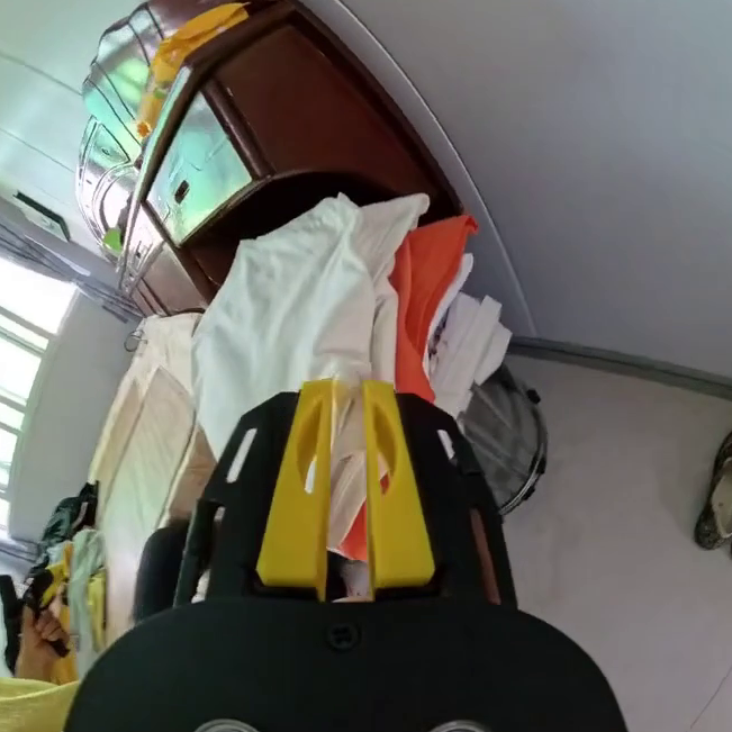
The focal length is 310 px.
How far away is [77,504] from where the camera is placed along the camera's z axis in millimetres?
965

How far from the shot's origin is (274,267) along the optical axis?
1.056 ft

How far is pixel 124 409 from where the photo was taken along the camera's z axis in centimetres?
121.5

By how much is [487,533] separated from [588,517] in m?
0.645

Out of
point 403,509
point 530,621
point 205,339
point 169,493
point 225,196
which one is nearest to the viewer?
point 530,621

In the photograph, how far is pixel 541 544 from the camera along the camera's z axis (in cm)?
51.6

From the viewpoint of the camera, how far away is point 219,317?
37.0cm

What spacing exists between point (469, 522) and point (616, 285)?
0.546 metres

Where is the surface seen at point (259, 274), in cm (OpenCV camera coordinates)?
(-12.0, -10.5, 33.8)

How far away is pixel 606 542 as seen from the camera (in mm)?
440

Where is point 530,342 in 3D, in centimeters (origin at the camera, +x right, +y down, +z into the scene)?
(39.3, -6.3, 69.9)

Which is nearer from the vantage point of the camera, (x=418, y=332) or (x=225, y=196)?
(x=418, y=332)

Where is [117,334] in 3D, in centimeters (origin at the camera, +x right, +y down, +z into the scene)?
(-192.0, -29.0, 198.1)

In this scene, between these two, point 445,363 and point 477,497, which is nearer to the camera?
point 477,497

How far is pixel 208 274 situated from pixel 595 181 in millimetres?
578

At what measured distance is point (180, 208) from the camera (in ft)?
1.089

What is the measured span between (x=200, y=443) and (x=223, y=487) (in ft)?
1.858

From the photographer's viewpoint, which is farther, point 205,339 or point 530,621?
point 205,339

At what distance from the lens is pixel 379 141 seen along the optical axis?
300mm

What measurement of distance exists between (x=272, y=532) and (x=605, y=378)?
77.3 centimetres

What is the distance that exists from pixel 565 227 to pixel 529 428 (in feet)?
1.229

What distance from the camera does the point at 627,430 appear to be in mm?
516

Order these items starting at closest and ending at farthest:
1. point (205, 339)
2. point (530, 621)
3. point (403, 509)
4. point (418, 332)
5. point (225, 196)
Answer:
point (530, 621) < point (403, 509) < point (418, 332) < point (225, 196) < point (205, 339)
